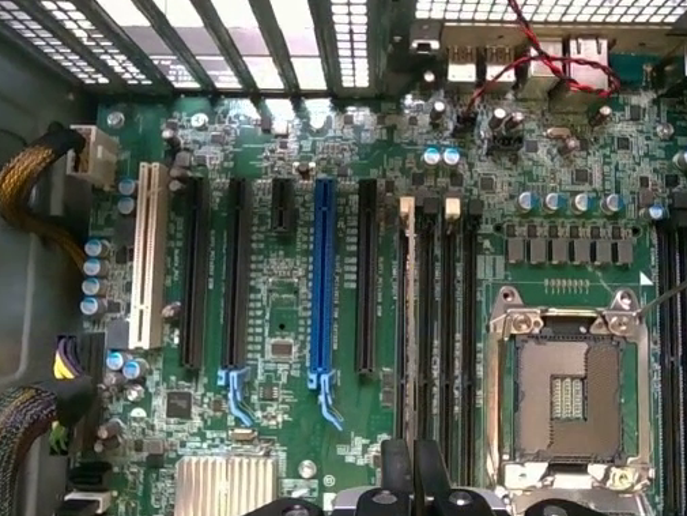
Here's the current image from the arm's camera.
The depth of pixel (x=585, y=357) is 9.7 in.
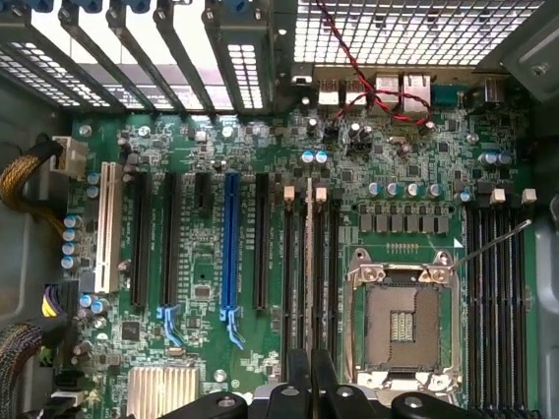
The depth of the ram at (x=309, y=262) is 10.2 in.
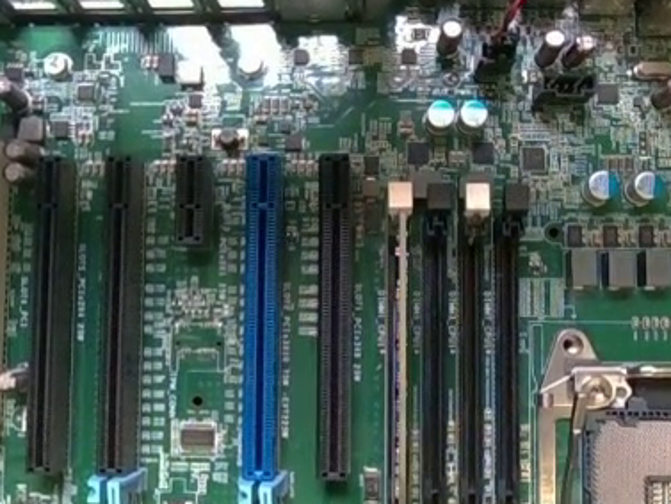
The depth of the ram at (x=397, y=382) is 7.8 in.
